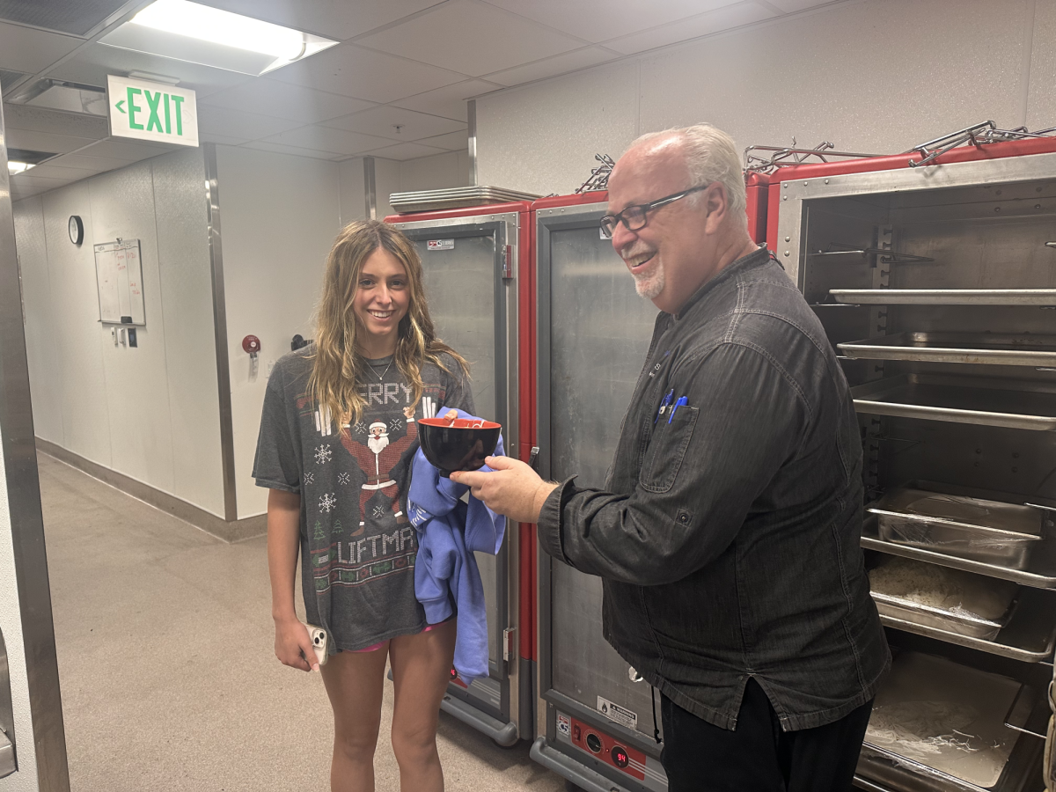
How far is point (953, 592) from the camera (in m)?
1.646
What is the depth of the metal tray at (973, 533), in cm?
160.4
